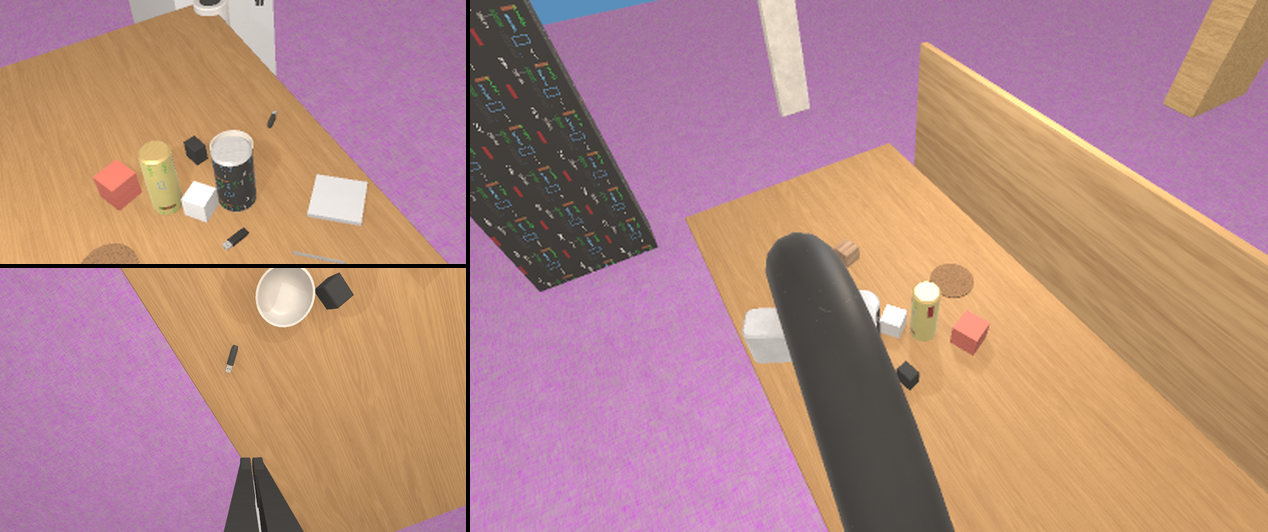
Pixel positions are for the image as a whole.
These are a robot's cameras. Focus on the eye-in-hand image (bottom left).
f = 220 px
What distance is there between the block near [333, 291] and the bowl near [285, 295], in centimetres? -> 6.5 cm
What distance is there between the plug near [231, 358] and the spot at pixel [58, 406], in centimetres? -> 118.4 cm
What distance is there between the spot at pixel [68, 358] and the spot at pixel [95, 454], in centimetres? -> 51.8 cm
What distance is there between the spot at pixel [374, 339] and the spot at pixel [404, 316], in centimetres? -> 5.2 cm
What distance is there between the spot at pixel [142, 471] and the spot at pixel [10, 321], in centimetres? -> 93.1 cm
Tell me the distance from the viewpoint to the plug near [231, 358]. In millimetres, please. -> 346 mm
